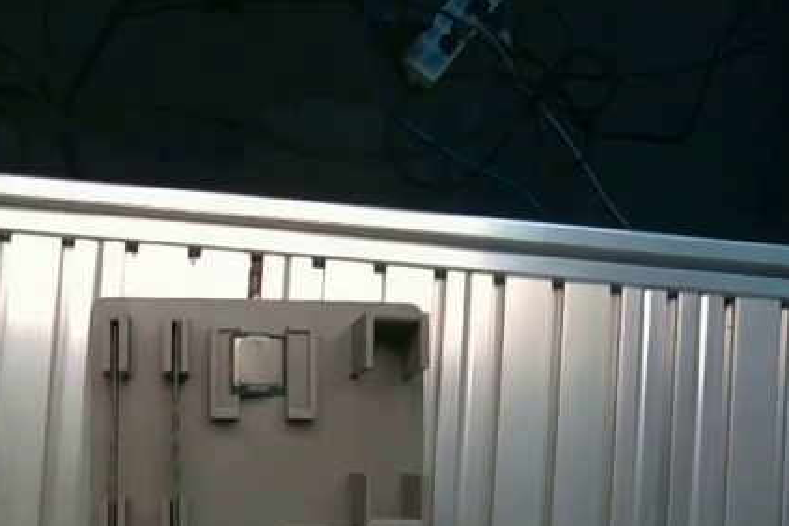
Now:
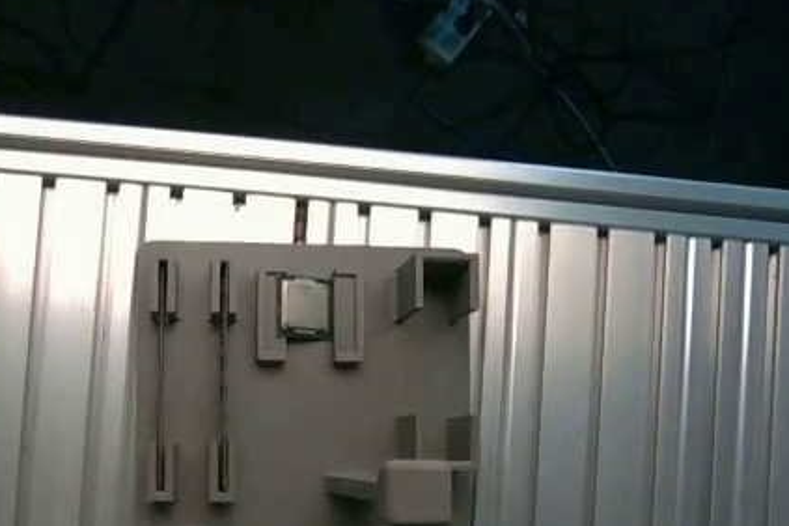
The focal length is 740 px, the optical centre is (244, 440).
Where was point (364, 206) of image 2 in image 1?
[319, 260]
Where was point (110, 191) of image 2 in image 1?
[66, 245]
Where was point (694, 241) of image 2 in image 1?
[650, 293]
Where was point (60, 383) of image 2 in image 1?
[16, 438]
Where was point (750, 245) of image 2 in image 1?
[706, 297]
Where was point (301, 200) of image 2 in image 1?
[256, 254]
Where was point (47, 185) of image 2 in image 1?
[3, 240]
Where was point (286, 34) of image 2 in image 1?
[270, 53]
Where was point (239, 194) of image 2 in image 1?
[194, 249]
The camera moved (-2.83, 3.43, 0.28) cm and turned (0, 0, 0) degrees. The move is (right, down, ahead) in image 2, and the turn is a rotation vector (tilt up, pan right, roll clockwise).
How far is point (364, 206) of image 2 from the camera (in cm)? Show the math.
Same point in image 1: (319, 260)
Lens distortion: small
Without the rotation = (319, 260) rotated by (0, 0, 0) degrees = (319, 260)
Shift in y = 260 - 206 = 54 px
Pixels from centre = 260 - 440 = -180 px
Depth = (focal length * move down - pixels from centre * move ahead) / shift = (740 * 3.43 - (-180) * 0.28) / 54 = (2538.2 - (-50.4)) / 54 = 2588.6 / 54 = 47.9 cm
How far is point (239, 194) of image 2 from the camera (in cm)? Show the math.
Same point in image 1: (194, 249)
Lens distortion: small
Without the rotation = (194, 249) rotated by (0, 0, 0) degrees = (194, 249)
Shift in y = 249 - 194 = 55 px
Pixels from centre = 249 - 440 = -191 px
Depth = (focal length * move down - pixels from centre * move ahead) / shift = (740 * 3.43 - (-191) * 0.28) / 55 = (2538.2 - (-53.48)) / 55 = 2591.68 / 55 = 47.1 cm
